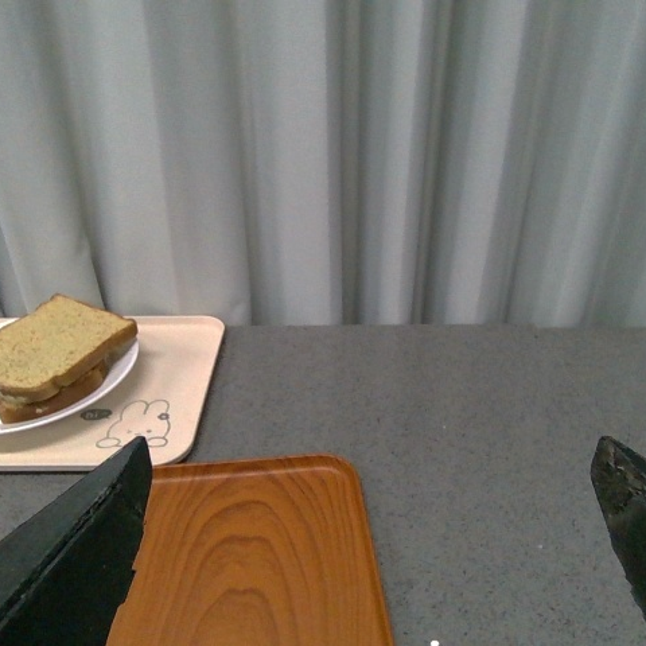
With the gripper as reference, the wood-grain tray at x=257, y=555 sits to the left.
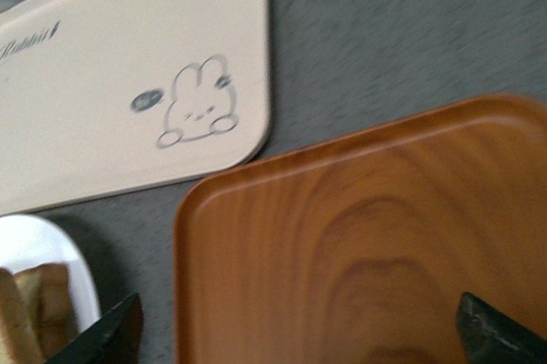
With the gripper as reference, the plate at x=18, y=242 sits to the left.
